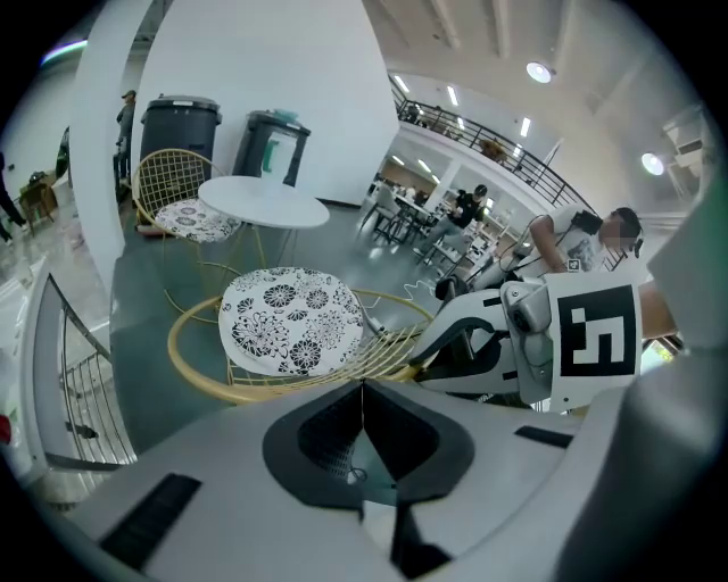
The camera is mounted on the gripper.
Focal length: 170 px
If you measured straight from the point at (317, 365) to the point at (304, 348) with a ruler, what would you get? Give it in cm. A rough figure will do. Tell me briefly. About 6 centimetres apart.
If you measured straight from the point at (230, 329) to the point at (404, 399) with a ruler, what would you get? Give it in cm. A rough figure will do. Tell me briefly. About 42 centimetres apart.
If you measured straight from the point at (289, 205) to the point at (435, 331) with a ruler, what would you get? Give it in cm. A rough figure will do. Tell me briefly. About 62 centimetres apart.
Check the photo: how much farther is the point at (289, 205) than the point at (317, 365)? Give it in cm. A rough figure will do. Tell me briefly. 15 centimetres, approximately.
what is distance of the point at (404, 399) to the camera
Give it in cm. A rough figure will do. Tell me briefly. 8 centimetres or so.
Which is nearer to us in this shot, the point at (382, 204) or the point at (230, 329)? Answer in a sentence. That's the point at (230, 329).
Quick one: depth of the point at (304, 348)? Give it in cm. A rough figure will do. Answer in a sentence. I'd say 43 centimetres.
